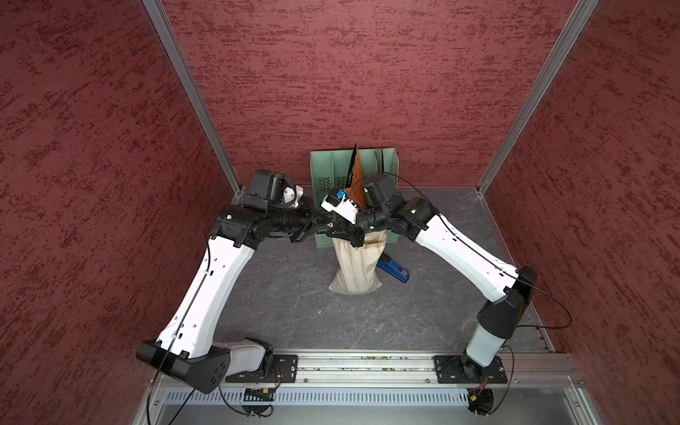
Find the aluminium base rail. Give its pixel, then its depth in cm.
(325, 378), 74.4 cm
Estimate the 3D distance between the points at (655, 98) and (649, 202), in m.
0.230
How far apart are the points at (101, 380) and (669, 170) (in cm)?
132.9
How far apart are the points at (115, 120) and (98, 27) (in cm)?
19.6
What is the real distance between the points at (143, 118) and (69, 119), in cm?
19.7
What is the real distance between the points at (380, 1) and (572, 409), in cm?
124.1
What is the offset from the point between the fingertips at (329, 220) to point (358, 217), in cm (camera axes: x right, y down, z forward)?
7.5, -0.9, -4.5
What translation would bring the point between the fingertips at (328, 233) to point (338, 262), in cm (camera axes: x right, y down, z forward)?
2.7, 9.1, 5.2
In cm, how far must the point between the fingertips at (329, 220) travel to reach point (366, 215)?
10.9
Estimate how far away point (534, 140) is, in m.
0.929
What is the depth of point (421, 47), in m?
0.800
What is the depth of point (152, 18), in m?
0.724
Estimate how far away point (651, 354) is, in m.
0.572
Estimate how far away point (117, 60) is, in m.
0.621
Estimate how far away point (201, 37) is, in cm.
78.7
